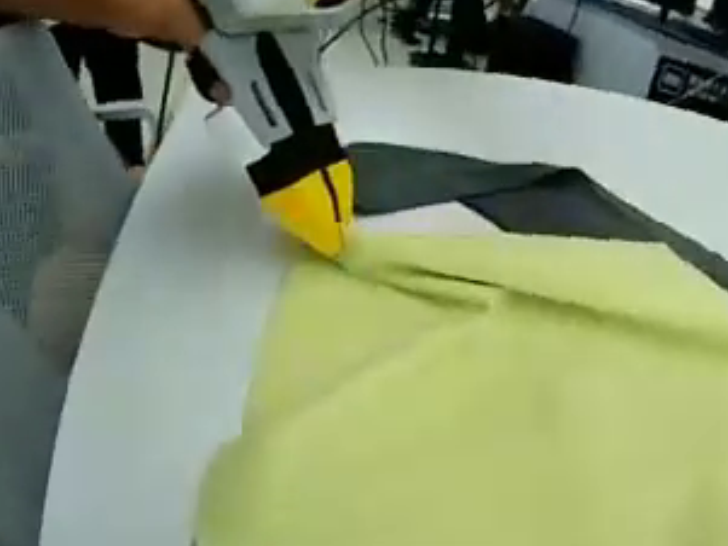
**Question:** depth of point 322,448
**Answer:** Close to 19.2 centimeters.

**Question:** Any idea how far point 148,298 is from the garment at 550,423?
**Answer:** 21.2 centimeters or so.

**Question:** Estimate the camera's range to point 685,332.
**Answer:** The camera is 24.0 centimeters from point 685,332.

**Question:** Tell me the distance between point 349,204 and point 605,129.
**Answer:** About 38.7 centimeters, straight-line.

**Question:** Please identify which of point 148,298 and the garment at 550,423 is nearest the camera.
**Answer:** The closer one is the garment at 550,423.

